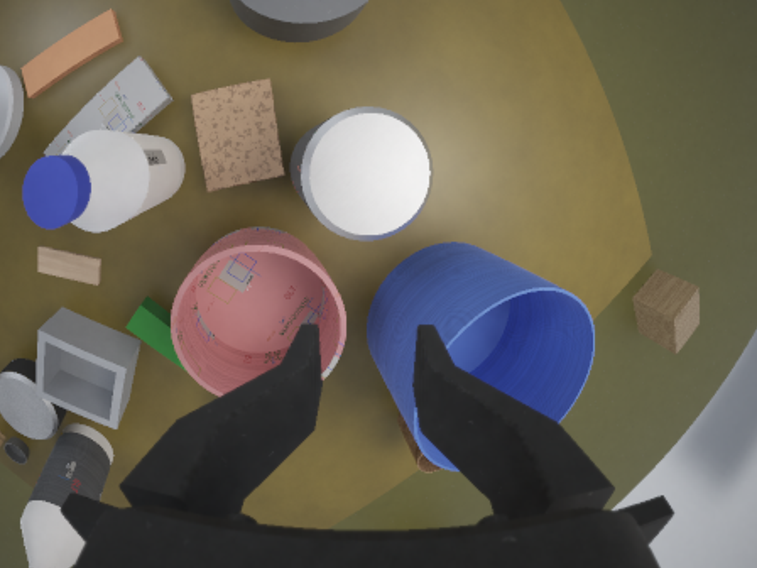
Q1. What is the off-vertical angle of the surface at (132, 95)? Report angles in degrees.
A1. 90

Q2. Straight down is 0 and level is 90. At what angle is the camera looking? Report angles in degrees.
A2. 26

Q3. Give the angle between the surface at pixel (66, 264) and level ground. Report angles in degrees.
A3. 0

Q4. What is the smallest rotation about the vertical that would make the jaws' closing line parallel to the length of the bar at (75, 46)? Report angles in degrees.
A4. 19

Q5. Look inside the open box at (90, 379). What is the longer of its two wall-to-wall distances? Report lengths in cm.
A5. 7.0

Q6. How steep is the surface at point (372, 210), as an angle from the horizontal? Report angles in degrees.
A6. 0

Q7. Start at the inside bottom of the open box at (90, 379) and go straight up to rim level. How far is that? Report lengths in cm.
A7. 4.0

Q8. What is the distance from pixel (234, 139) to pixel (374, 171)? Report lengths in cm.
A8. 12.7

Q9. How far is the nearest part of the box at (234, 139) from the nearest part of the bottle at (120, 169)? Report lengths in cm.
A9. 1.6

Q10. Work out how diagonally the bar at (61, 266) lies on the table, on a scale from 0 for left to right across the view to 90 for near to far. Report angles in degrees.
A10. 18

